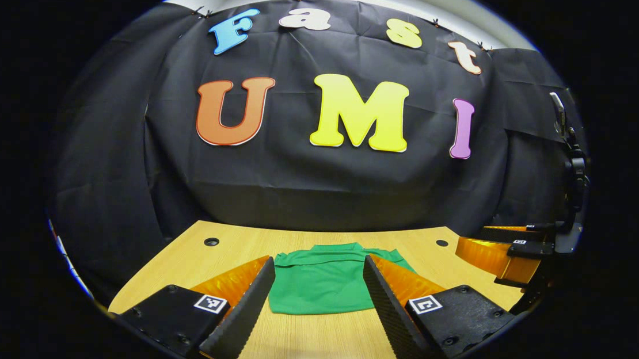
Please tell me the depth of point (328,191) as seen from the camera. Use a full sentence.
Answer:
The z-distance from the camera to point (328,191) is 61.6 cm.
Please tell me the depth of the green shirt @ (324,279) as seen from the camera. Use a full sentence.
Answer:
The z-distance from the camera to the green shirt @ (324,279) is 36.7 cm.
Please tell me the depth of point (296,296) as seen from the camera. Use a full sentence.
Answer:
The z-distance from the camera to point (296,296) is 30.1 cm.
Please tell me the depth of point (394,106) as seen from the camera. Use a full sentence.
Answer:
The z-distance from the camera to point (394,106) is 57.4 cm.
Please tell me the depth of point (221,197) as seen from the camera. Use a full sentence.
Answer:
The z-distance from the camera to point (221,197) is 61.8 cm.
